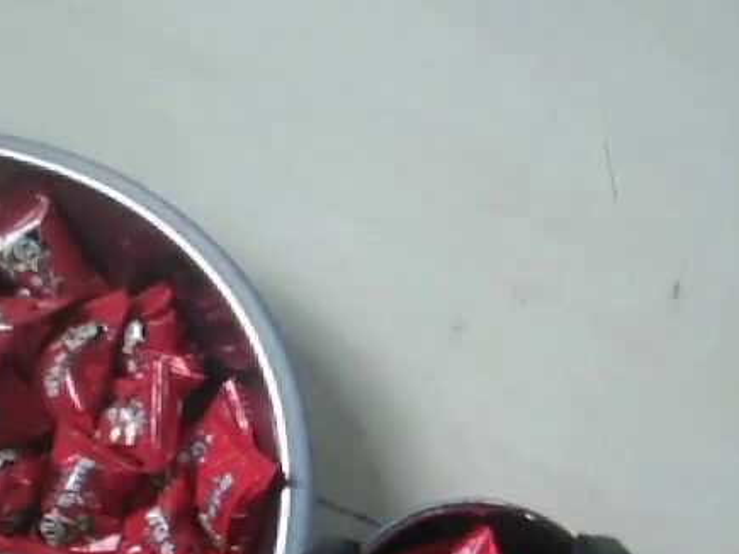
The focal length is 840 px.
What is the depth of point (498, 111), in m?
0.33
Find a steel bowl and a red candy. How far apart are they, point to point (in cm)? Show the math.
Steel bowl: pixel (138, 238), depth ≈ 25.2 cm
Red candy: pixel (73, 373), depth ≈ 24.0 cm
Gap across the image ≈ 4.2 cm
Depth gap = 25.2 − 24.0 = 1.2 cm
Straight-line distance = √(gap across the image² + depth gap²) = √(4.2² + 1.2²) = 4.4 cm
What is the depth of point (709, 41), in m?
0.36
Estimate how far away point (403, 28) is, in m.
0.34
